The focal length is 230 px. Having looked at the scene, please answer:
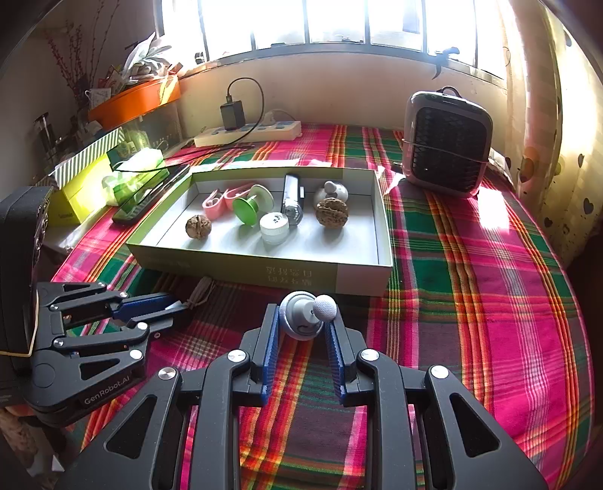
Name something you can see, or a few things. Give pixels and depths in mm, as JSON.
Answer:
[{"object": "small grey-white round gadget", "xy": [297, 315], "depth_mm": 111}]

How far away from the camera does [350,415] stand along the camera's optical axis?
4.44 inches

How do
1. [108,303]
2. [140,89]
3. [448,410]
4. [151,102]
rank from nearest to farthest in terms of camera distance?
[448,410] → [108,303] → [140,89] → [151,102]

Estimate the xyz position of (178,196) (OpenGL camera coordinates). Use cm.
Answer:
(-15.4, 7.1, -26.1)

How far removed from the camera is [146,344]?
0.360ft

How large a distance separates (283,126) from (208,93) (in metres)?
0.281

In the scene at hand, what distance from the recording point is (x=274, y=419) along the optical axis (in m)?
0.115

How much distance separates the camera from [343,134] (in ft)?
1.479

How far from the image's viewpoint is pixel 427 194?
26.5cm

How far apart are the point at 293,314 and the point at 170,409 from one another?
0.242 feet

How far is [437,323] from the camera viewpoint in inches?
5.83

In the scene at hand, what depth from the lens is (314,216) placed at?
0.798ft

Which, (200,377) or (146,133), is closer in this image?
(200,377)

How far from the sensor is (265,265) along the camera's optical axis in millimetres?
163

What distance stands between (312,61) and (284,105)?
13.9 centimetres

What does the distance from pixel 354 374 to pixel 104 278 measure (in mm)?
291

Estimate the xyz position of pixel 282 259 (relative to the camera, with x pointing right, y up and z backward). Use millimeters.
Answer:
(-12, -5, -156)

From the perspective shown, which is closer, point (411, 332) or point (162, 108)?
point (411, 332)
